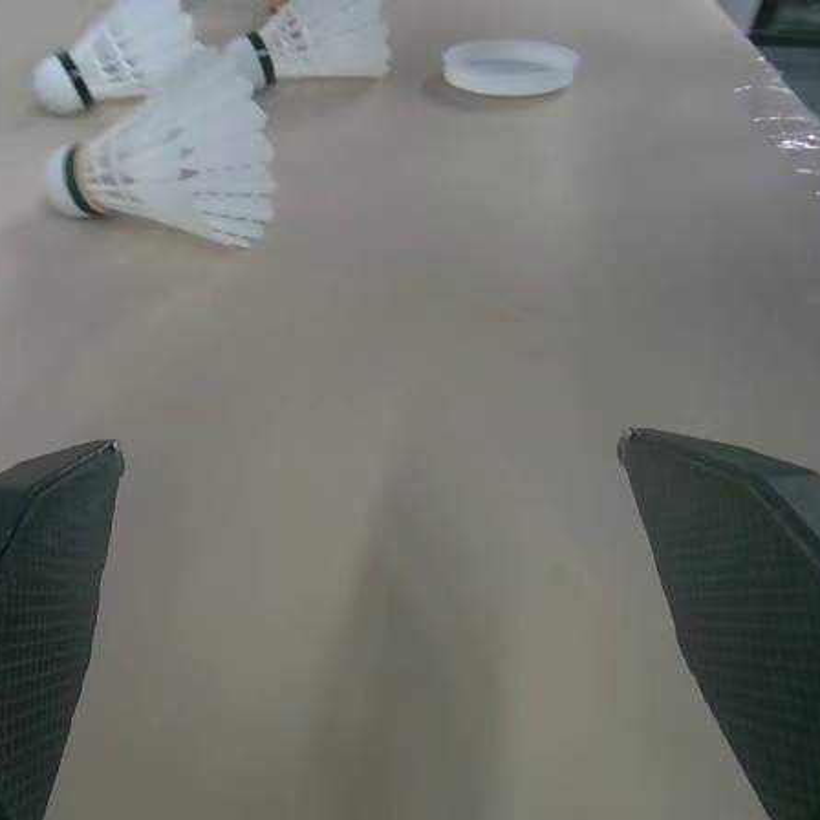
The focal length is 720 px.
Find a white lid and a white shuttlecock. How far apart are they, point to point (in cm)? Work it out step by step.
White lid: pixel (502, 68), depth ≈ 36.5 cm
White shuttlecock: pixel (185, 160), depth ≈ 23.2 cm
Gap across the image ≈ 16.9 cm
Depth gap = 36.5 - 23.2 = 13.3 cm
Total distance = √(gap across the image² + depth gap²) = √(16.9² + 13.3²) = 21.5 cm
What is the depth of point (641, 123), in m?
0.315
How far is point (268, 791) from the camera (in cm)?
11.1
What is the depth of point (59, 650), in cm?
7.4
